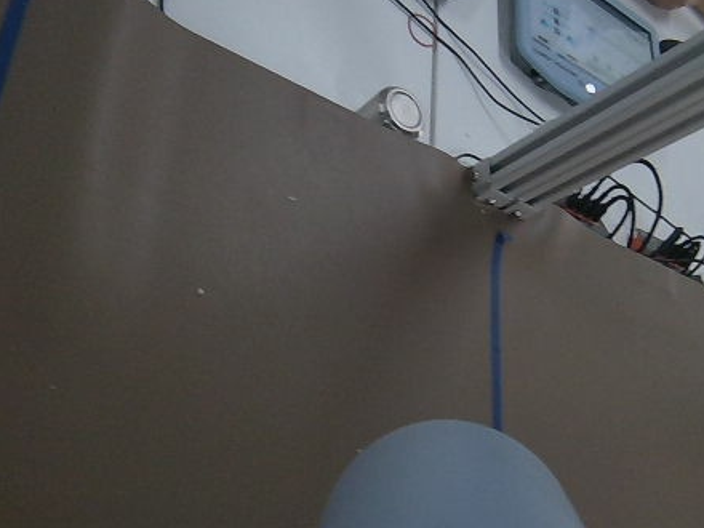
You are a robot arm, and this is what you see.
Tell me the distance from the camera to the surface at 456,511. No need to be exact. Don't use digits.

fourteen centimetres

How long would a straight line from the surface at 442,328 to the surface at 372,388 be? No need to be exact. Don't use digits.

nine centimetres

Depth of the surface at 442,328 from the viewer? No need to be exact. Don't use digits.

fifty-nine centimetres

How far is the surface at 372,388 from where the picture was taken? No need to be exact. Don't use digits.

fifty-three centimetres

